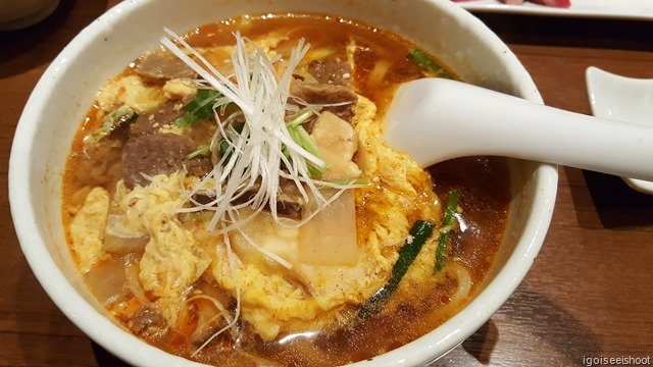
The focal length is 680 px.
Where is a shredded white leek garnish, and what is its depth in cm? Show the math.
Pixel: (253, 145)
Opposite edges: (235, 325), (244, 38)
Span in pixels = sqrt((244 - 235)^2 + (325 - 38)^2) = 287 px
Real span ≈ 9.6 cm
Distance = focal length * real span / span in pixels = 680 * 9.6 / 287 = 22.7 cm
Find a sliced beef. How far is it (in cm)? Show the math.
Pixel: (160, 157)
Opposite edges: (122, 159), (208, 157)
Span in pixels = sqrt((208 - 122)^2 + (159 - 157)^2) = 86 px
Real span ≈ 3.0 cm
Distance = focal length * real span / span in pixels = 680 * 3.0 / 86 = 23.7 cm
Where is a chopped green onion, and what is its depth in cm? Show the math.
Pixel: (398, 268)
Opposite edges: (362, 319), (429, 222)
Span in pixels = sqrt((429 - 362)^2 + (319 - 222)^2) = 118 px
Real span ≈ 4.0 cm
Distance = focal length * real span / span in pixels = 680 * 4.0 / 118 = 23.1 cm
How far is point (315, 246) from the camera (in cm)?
22.1
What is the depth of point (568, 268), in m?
0.264
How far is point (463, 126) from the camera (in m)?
0.226
